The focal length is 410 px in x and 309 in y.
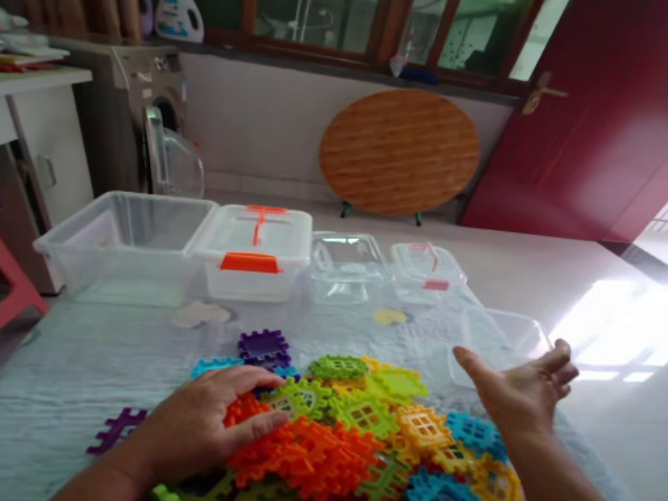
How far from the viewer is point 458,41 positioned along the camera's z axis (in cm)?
207.5

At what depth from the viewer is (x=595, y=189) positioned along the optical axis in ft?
7.372

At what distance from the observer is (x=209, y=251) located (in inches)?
20.09

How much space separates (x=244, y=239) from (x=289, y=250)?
0.244 ft

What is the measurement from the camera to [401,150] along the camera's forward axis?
1.953 metres

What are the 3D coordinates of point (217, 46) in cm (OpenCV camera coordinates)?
(-51.0, -120.0, 179.4)

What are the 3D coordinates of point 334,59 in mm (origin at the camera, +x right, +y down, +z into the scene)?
(2, -1221, 1927)

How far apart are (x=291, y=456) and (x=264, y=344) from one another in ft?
0.636

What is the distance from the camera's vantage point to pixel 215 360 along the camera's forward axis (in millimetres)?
464

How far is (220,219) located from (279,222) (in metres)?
0.086

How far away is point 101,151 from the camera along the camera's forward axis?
1340 mm

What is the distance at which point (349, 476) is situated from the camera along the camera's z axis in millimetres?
313

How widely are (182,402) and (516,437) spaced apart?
0.932ft

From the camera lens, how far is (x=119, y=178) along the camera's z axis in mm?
1393

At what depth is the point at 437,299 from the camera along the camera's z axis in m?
0.654

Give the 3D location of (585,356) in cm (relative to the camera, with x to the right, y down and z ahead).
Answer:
(207.6, 116.1, 326.6)

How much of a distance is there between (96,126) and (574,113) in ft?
6.599

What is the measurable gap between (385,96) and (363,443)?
1901 millimetres
